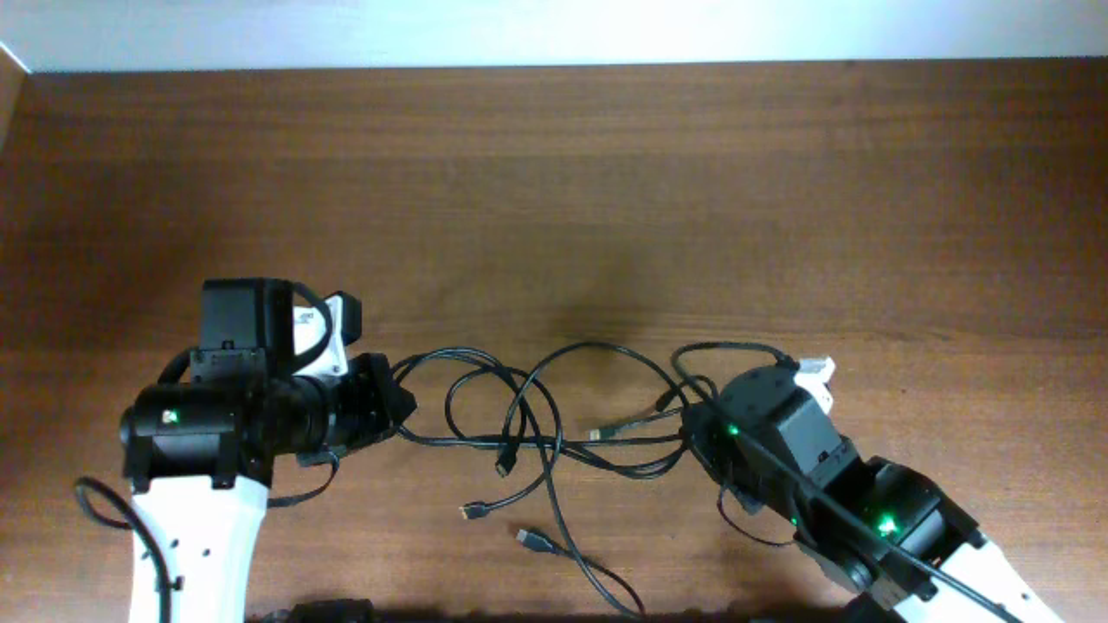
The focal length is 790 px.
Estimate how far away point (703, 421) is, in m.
0.645
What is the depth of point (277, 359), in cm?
55.2
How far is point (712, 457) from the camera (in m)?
0.652
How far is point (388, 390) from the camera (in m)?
0.691
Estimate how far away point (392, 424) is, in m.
0.612
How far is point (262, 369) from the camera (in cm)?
52.4
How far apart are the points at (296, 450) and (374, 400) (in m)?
0.068
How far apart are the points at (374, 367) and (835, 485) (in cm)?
35.1
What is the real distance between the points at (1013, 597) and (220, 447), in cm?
47.2
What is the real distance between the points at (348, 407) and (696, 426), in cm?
27.8
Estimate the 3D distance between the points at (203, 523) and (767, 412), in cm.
35.1
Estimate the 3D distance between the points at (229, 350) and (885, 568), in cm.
44.0
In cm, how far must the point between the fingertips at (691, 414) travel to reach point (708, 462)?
10.1
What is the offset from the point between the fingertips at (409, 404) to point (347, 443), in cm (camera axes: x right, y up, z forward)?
-3.2, -2.1, -9.5
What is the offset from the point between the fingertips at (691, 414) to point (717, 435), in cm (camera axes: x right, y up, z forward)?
0.3, -0.3, -10.5
